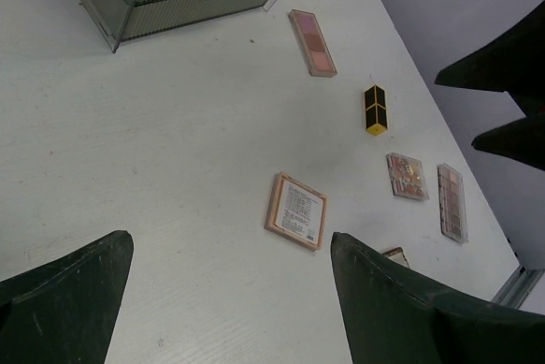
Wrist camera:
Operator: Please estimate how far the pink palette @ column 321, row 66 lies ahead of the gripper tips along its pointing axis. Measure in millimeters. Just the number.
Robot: 401
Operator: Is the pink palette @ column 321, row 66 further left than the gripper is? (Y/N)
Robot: N
